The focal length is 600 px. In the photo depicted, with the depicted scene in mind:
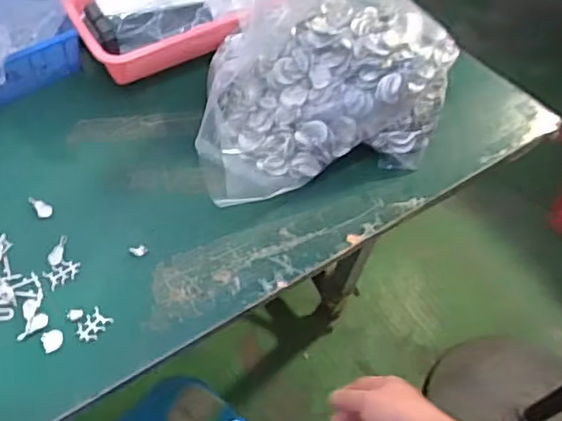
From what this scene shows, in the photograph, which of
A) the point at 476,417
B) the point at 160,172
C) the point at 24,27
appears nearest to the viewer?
the point at 160,172

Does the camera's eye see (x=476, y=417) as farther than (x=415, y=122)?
Yes

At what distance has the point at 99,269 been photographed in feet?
2.29

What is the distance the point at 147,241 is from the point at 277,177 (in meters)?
0.18

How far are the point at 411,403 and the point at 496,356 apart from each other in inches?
33.63

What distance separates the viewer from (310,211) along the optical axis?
2.583 ft

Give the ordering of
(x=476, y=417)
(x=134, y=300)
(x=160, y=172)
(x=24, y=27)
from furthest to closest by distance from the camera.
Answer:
(x=476, y=417) > (x=24, y=27) > (x=160, y=172) > (x=134, y=300)

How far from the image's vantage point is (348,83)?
0.80 meters

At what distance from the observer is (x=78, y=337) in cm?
64.1

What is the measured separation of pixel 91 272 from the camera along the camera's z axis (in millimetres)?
692

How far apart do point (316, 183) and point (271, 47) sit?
19.3 cm

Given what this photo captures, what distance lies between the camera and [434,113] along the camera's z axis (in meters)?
0.83

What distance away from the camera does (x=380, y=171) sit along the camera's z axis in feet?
2.73

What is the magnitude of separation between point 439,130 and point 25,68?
56.4 centimetres

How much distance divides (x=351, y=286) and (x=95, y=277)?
74.5 centimetres

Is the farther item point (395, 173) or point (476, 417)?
point (476, 417)

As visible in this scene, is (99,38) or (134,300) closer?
(134,300)

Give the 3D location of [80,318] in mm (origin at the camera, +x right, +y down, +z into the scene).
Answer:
(-226, 124, 654)

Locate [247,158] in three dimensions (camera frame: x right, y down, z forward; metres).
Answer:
(-0.048, -0.067, 0.800)

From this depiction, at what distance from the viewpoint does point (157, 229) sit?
29.04 inches

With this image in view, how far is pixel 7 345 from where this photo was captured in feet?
2.03

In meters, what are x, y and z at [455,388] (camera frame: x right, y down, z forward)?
(0.346, 0.374, 1.400)

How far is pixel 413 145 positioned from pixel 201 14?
355 mm
